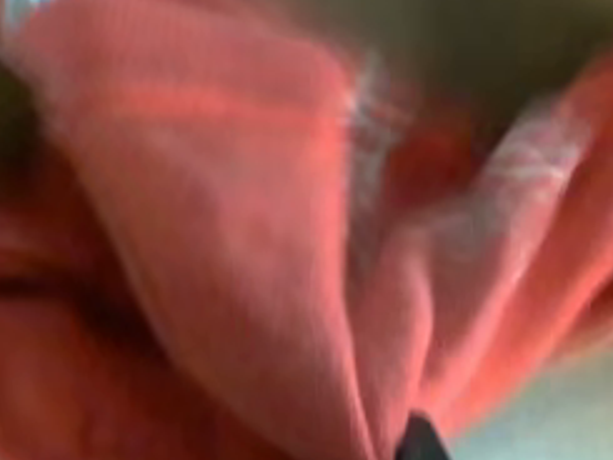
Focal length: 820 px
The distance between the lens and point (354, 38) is 15.8 in.
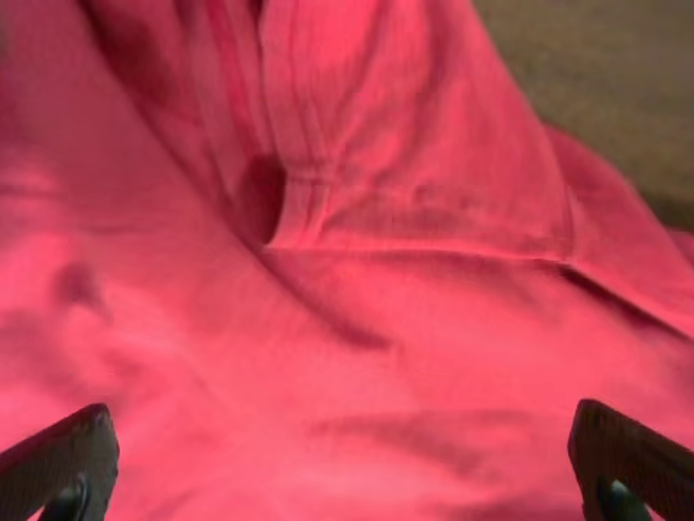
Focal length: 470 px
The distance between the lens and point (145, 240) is 5.4 in.
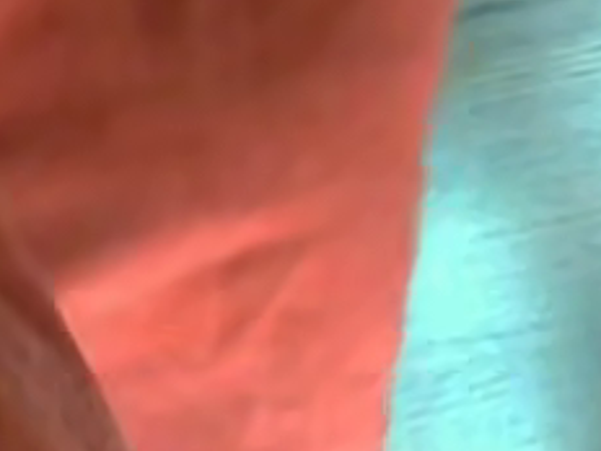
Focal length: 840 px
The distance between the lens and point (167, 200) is 7.3 in.
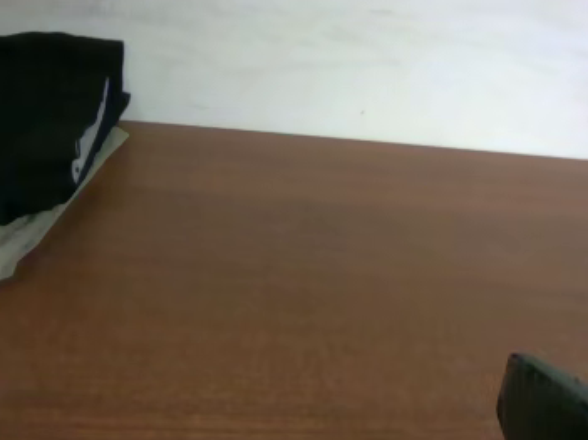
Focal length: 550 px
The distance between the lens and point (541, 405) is 3.5 in.
